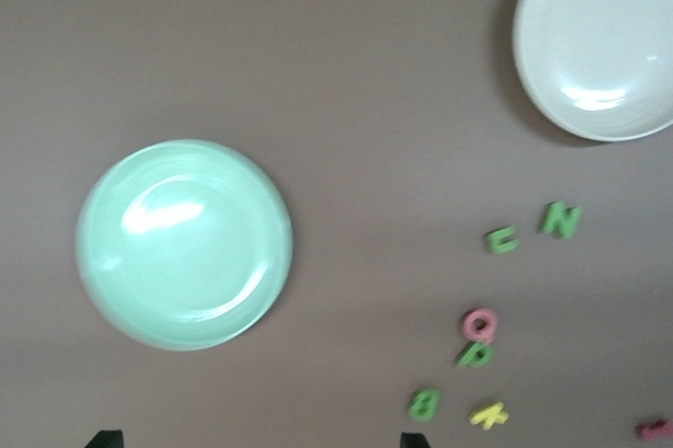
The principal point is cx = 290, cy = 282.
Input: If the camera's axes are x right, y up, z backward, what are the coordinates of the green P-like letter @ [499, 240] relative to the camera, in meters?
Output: (0.213, 0.043, -0.474)
